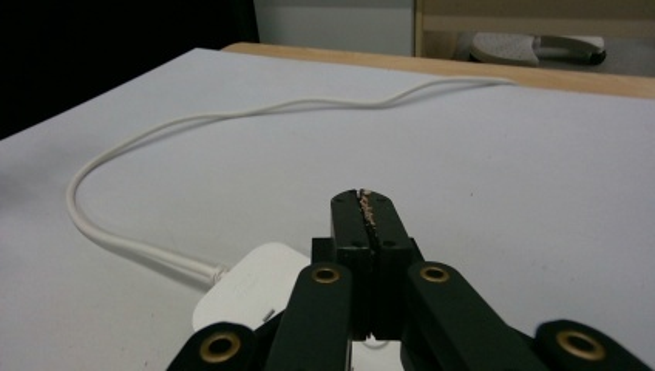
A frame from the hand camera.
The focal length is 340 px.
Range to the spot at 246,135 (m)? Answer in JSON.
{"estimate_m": 0.370}

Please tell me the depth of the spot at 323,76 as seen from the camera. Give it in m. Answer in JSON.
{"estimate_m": 0.461}

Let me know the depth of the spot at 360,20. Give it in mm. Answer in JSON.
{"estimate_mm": 1217}

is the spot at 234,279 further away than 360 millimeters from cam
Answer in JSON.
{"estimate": false}

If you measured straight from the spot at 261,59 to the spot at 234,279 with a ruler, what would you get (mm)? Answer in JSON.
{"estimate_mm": 440}

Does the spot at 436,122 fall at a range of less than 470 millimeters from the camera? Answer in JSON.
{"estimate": true}

